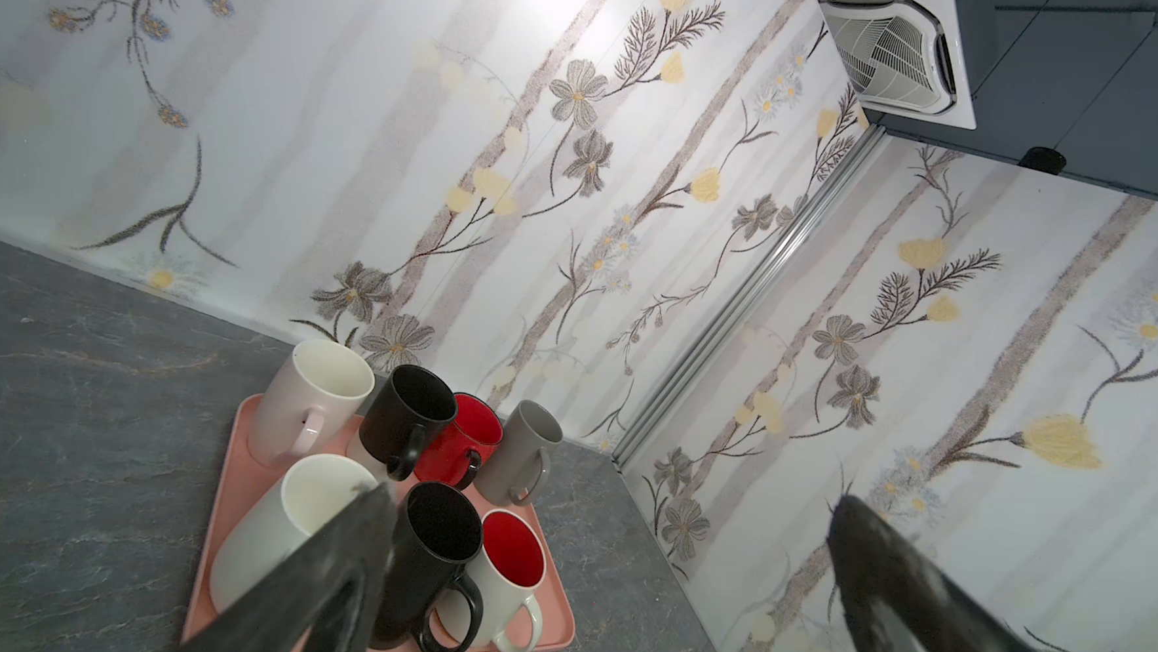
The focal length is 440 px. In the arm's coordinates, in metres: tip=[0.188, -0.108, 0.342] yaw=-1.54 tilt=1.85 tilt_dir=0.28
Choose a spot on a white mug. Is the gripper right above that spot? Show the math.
White mug: pixel (322, 484)
Spot straight below the gripper: below the image
Offset right in the image ≈ -0.086 m
Offset up in the image ≈ 0.265 m
Image right, in the arm's axes = (cos(yaw), sin(yaw)) = (cos(-1.54), sin(-1.54)) = (0.031, -1.000)
Image up, in the arm's axes = (-sin(yaw), cos(yaw)) = (1.000, 0.031)
Move = offset right · image right + offset up · image up = -0.086 · (0.031, -1.000) + 0.265 · (1.000, 0.031) = (0.262, 0.094) m
Target = tip + move = (0.188, -0.108) + (0.262, 0.094) = (0.450, -0.014) m
Length of the move = √(0.262² + 0.094²) = 0.278 m
Lined up (within 0.02 m)? 0.278 ≥ 0.02, so no
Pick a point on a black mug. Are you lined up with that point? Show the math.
Black mug: pixel (440, 522)
Spot straight below the gripper: below the image
Offset right in the image ≈ 0.017 m
Offset up in the image ≈ 0.324 m
Image right, in the arm's axes = (cos(yaw), sin(yaw)) = (cos(-1.54), sin(-1.54)) = (0.031, -1.000)
Image up, in the arm's axes = (-sin(yaw), cos(yaw)) = (1.000, 0.031)
Move = offset right · image right + offset up · image up = 0.017 · (0.031, -1.000) + 0.324 · (1.000, 0.031) = (0.325, -0.007) m
Target = tip + move = (0.188, -0.108) + (0.325, -0.007) = (0.513, -0.115) m
Length of the move = √(0.325² + (-0.007)²) = 0.325 m
Lined up (within 0.02 m)? 0.325 ≥ 0.02, so no
